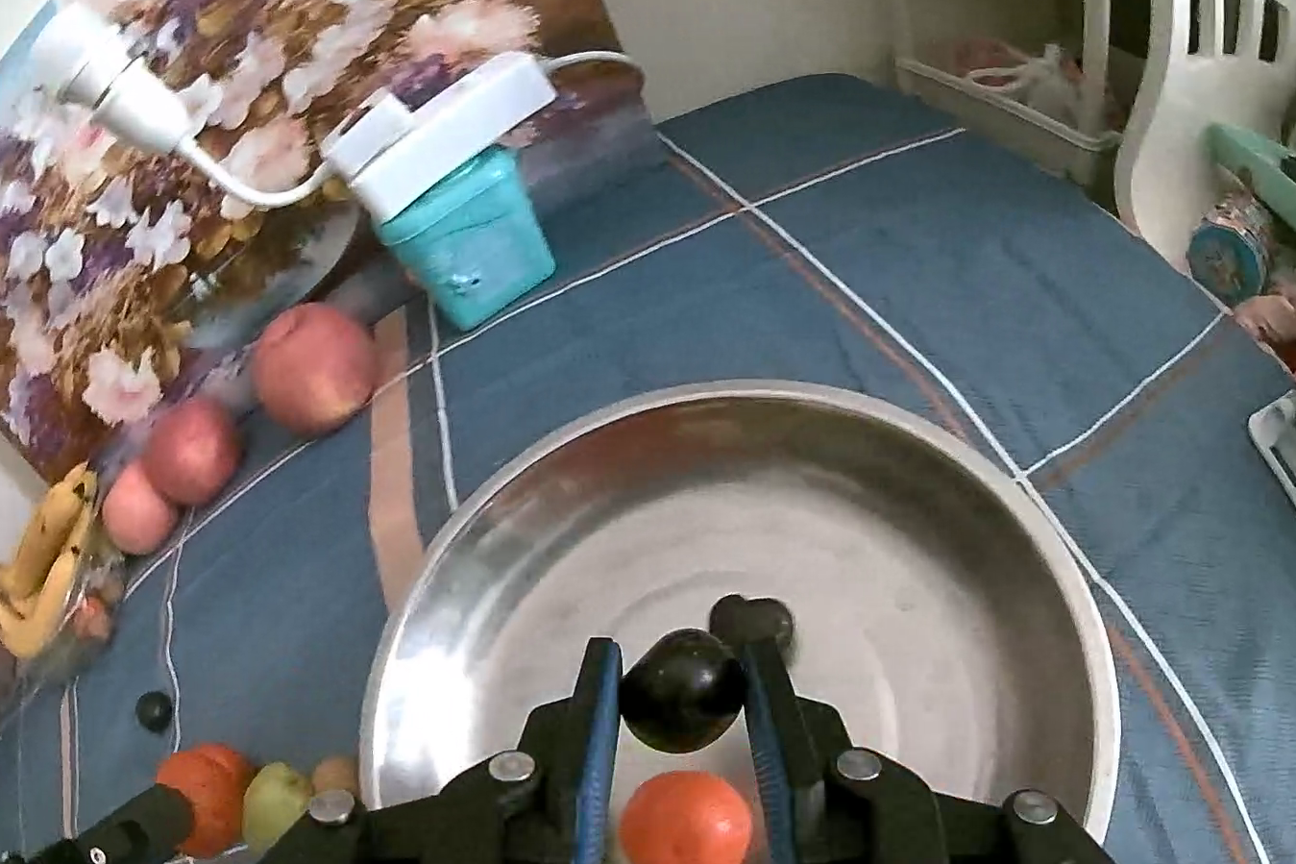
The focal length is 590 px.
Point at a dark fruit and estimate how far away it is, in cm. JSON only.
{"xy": [754, 620], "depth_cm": 17.5}
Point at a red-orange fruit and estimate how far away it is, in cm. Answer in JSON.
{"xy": [685, 829], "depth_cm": 13.7}
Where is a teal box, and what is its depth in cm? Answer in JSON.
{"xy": [471, 247], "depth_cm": 28.1}
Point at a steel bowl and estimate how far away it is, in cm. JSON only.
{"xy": [871, 498], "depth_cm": 19.3}
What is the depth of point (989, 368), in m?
0.218
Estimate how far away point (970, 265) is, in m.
0.250
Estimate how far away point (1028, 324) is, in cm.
22.4
